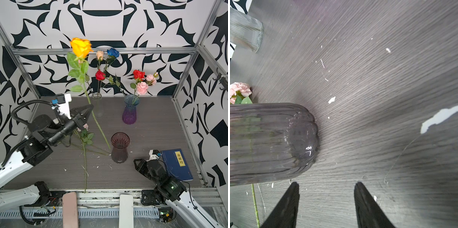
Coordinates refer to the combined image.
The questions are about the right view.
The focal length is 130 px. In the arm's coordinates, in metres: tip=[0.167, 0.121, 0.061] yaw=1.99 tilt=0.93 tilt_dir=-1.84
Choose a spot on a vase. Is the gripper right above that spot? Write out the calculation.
Vase: pixel (232, 144)
Where the gripper would land: (364, 169)
Gap right in the image ≈ -0.093 m
Gap up in the image ≈ 0.025 m
Image right, in the arm's axes = (cos(yaw), sin(yaw)) = (cos(1.99), sin(1.99)) = (-0.407, 0.913)
Image up, in the arm's axes = (-sin(yaw), cos(yaw)) = (-0.913, -0.407)
Move = gap right × image right + gap up × image up = -0.093 × (-0.407, 0.913) + 0.025 × (-0.913, -0.407) = (0.015, -0.095) m
Goal = tip + move = (0.167, 0.121) + (0.015, -0.095) = (0.182, 0.026) m
Length of the move = √(0.015² + (-0.095)²) = 0.096 m
Lined up (within 0.02 m)? 0.096 ≥ 0.02, so no
